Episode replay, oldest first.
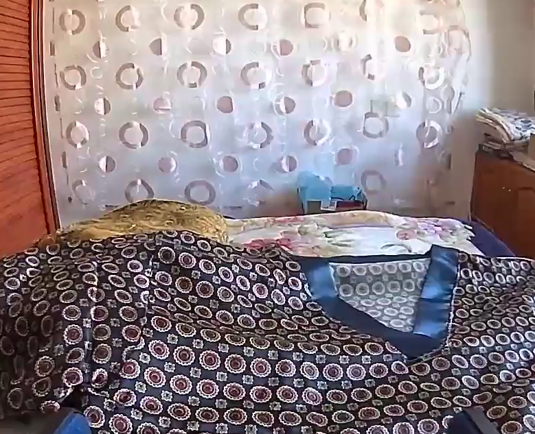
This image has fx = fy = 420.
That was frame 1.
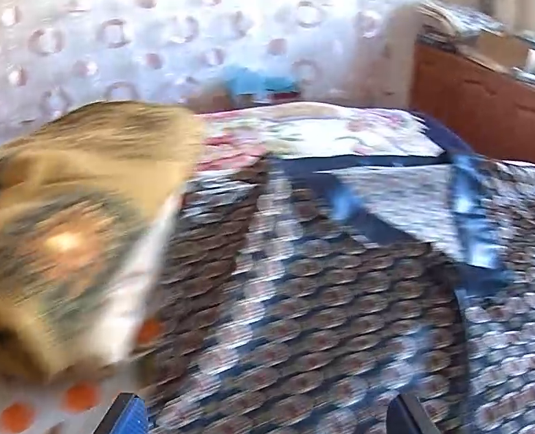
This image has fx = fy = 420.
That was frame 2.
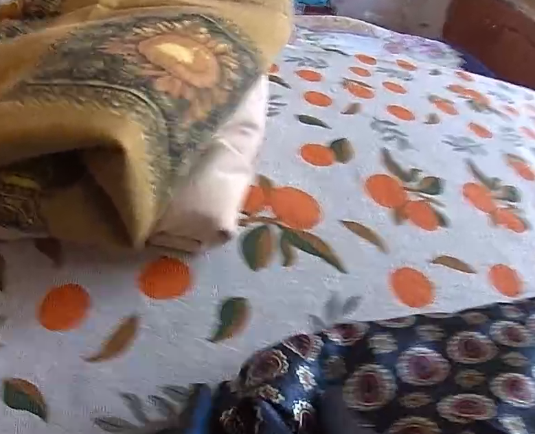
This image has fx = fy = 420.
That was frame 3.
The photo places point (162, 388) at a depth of 11.7 centimetres.
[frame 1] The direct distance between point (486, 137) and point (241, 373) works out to 221.8 centimetres.
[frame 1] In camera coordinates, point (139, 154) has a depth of 206.1 centimetres.
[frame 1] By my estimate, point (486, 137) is 205.9 centimetres from the camera.
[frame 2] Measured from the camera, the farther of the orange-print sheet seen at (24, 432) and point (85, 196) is point (85, 196).
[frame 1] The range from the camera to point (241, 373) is 27.8 centimetres.
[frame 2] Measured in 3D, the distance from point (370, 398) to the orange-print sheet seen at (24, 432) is 17.4 centimetres.
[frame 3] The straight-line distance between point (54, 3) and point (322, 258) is 20.0 centimetres.
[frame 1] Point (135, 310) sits 29.2 centimetres from the camera.
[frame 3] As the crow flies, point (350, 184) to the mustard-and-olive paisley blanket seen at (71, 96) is 13.3 centimetres.
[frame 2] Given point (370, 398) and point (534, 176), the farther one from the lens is point (534, 176).
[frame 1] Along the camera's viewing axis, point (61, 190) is 207.7 centimetres out.
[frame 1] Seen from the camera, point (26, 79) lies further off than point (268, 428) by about 81.2 centimetres.
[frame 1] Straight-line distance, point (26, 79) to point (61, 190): 113.1 centimetres.
